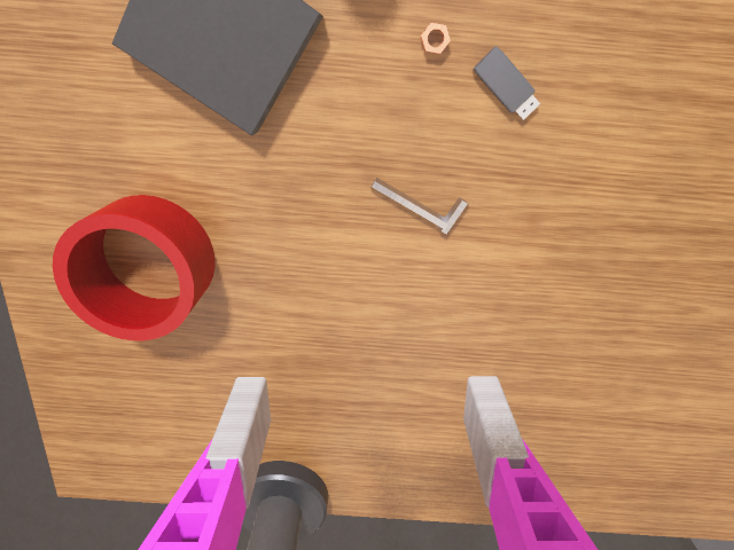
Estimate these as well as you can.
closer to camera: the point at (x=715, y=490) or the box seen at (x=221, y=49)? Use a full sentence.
In the comparison between the point at (x=715, y=490) and the box seen at (x=221, y=49), the closer to the camera is the box seen at (x=221, y=49).
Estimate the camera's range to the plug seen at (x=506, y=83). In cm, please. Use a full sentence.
The plug seen at (x=506, y=83) appears at a camera distance of 30.9 cm.
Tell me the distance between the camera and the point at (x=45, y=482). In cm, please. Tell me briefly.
The scene depth at the point at (x=45, y=482) is 155.6 cm.
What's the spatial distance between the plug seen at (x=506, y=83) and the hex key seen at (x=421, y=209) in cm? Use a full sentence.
Measured point to point, the plug seen at (x=506, y=83) and the hex key seen at (x=421, y=209) are 9.8 cm apart.
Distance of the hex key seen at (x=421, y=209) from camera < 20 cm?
nope
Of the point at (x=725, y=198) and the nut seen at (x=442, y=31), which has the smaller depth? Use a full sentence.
The nearer to the camera, of the point at (x=725, y=198) and the nut seen at (x=442, y=31), is the nut seen at (x=442, y=31).
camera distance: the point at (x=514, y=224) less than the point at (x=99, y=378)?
yep
